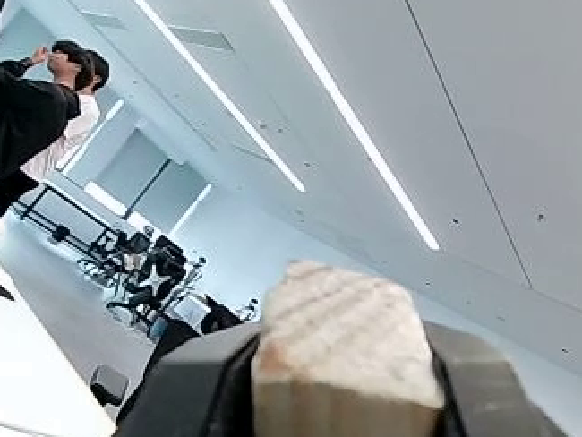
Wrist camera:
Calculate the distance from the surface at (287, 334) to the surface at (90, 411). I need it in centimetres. 109.1 centimetres
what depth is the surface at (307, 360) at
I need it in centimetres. 7.0 centimetres
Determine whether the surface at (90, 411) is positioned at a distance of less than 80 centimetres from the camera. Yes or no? no
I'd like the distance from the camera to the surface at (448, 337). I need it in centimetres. 7.6 centimetres
